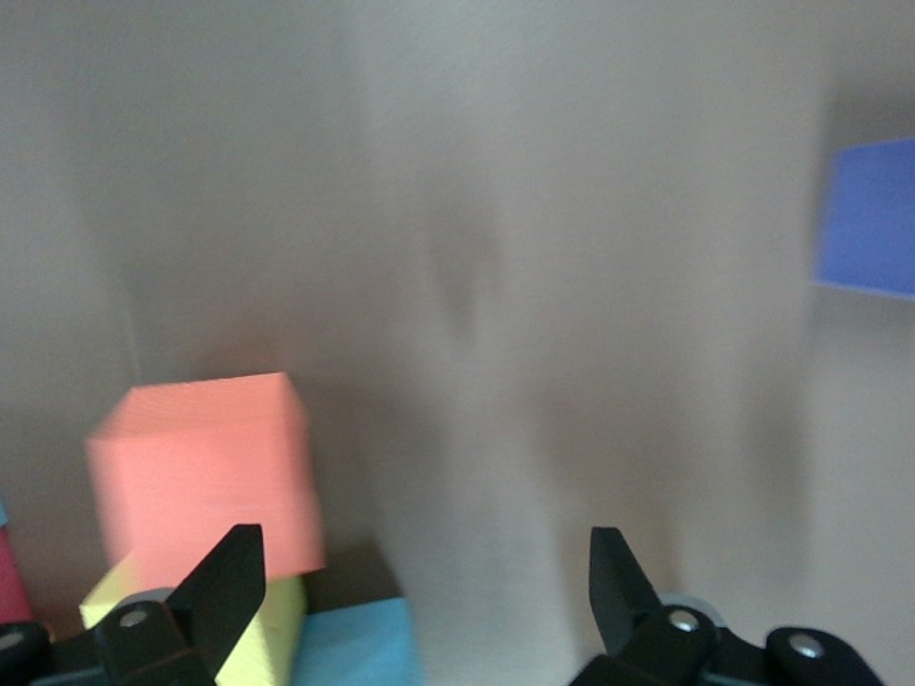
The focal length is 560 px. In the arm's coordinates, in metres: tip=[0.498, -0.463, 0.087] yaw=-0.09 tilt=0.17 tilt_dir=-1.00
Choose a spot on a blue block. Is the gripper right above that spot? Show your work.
Blue block: pixel (869, 217)
Spot straight below the gripper: (417, 439)
Offset right in the picture ≈ 0.191 m
Offset up in the picture ≈ 0.097 m
Picture right, in the arm's axes = (cos(yaw), sin(yaw)) = (cos(-0.09), sin(-0.09)) = (0.996, -0.090)
Picture up, in the arm's axes = (-sin(yaw), cos(yaw)) = (0.090, 0.996)
Move = offset right · picture right + offset up · picture up = 0.191 · (0.996, -0.090) + 0.097 · (0.090, 0.996) = (0.199, 0.079) m
New position = tip + move = (0.498, -0.463) + (0.199, 0.079) = (0.697, -0.384) m
Distance to move = √(0.199² + 0.079²) = 0.214 m
Lined up (within 0.02 m)? 0.214 ≥ 0.02, so no
